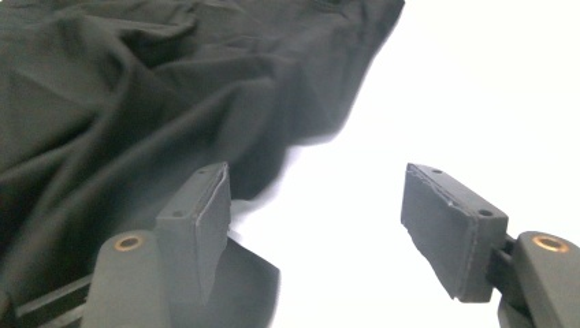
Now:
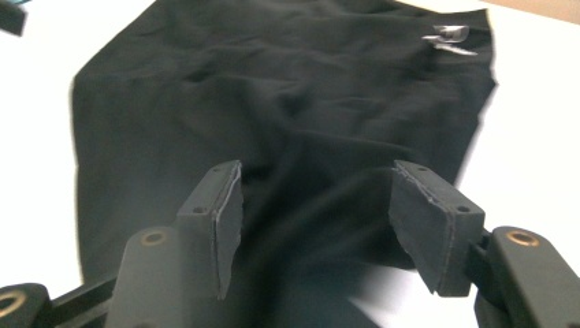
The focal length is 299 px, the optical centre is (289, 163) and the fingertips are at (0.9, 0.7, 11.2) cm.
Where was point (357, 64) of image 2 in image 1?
[253, 5]
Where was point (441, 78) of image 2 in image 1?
[345, 8]
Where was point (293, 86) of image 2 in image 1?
[162, 28]
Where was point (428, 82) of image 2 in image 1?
[331, 14]
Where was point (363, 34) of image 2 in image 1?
out of view
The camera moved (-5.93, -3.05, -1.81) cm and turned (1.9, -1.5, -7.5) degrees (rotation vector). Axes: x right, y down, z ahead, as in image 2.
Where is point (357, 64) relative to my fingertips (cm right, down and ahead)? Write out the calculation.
Match in image 1: (253, 5)
Lens distortion: small
With the camera's turn undone = (253, 5) rotated by (-1.9, 1.5, 7.5) degrees = (281, 15)
Shift in x = 281 - 357 = -76 px
Pixels from centre = 281 - 289 = -8 px
Depth = (focal length · move right - pixels from centre · move ahead) / shift = (299 · (-5.93) - (-8) · (-1.81)) / (-76) = (-1773.07 - 14.48) / (-76) = -1787.55 / (-76) = 23.5 cm
Right of the camera = (x - centre x) · depth / focal length = (357 - 289) · 23.5 / 299 = 5.3 cm
Down from the camera = (y - centre y) · depth / focal length = (64 - 163) · 23.5 / 299 = -7.8 cm
Offset = (right, down, depth) - fingertips = (5.3, -7.8, 23.5) - (0.9, 0.7, 11.2) = (4.4, -8.5, 12.3) cm
If I closed now, would that point be between the fingertips? no
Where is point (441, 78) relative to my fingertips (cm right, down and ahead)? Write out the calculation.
Match in image 1: (345, 8)
Lens distortion: small
With the camera's turn undone = (345, 8) rotated by (-1.9, 1.5, 7.5) degrees = (371, 28)
Shift in x = 371 - 441 = -70 px
Pixels from centre = 371 - 289 = 82 px
Depth = (focal length · move right - pixels from centre · move ahead) / shift = (299 · (-5.93) - 82 · (-1.81)) / (-70) = (-1773.07 - (-148.42)) / (-70) = -1624.65 / (-70) = 23.2 cm
Right of the camera = (x - centre x) · depth / focal length = (441 - 289) · 23.2 / 299 = 11.8 cm
Down from the camera = (y - centre y) · depth / focal length = (78 - 163) · 23.2 / 299 = -6.6 cm
Offset = (right, down, depth) - fingertips = (11.8, -6.6, 23.2) - (0.9, 0.7, 11.2) = (10.9, -7.3, 12.0) cm
If I closed now, would that point be between the fingertips? no
